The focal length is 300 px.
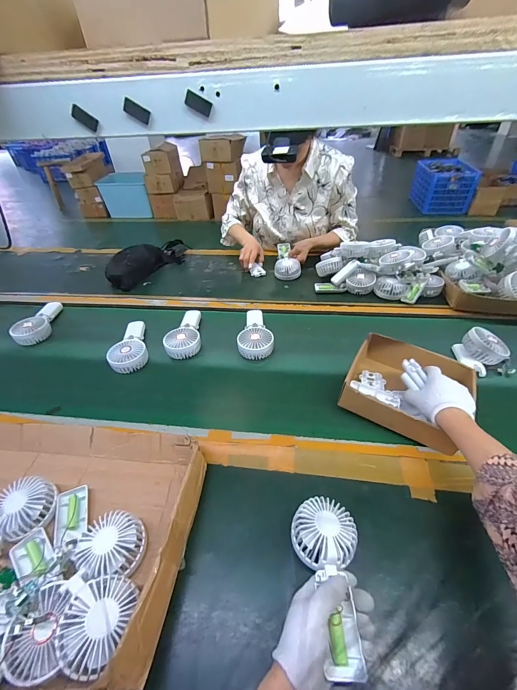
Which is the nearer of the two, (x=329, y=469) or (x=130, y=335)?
(x=329, y=469)

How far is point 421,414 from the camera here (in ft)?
1.735

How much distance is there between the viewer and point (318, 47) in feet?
0.741

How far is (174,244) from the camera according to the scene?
3.944 ft

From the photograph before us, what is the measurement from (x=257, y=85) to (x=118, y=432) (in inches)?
20.99

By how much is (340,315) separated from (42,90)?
28.24 inches

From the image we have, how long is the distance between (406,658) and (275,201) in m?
1.156

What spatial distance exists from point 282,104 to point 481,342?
2.099ft

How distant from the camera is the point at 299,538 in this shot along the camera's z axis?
1.337ft

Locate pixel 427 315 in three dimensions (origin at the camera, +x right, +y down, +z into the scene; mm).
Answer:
(468, -81, 831)

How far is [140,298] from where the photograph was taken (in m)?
0.971

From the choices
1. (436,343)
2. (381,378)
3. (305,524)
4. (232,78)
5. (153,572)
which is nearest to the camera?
(232,78)

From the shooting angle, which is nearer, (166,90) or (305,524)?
(166,90)

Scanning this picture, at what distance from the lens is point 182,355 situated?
2.411 ft

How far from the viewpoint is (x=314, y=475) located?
509 mm

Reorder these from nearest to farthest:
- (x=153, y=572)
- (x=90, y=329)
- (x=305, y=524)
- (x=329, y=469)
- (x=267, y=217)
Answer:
(x=153, y=572) < (x=305, y=524) < (x=329, y=469) < (x=90, y=329) < (x=267, y=217)

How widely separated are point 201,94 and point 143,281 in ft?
2.868

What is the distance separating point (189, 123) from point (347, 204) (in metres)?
0.940

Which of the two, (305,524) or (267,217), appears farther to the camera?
(267,217)

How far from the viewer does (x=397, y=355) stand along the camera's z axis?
64.8 cm

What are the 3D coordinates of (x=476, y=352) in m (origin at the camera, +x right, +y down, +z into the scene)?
(0.477, 0.016, 0.656)

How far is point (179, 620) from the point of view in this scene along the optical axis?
0.377m

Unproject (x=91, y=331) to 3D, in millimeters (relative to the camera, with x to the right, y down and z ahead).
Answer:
(-479, -38, 864)
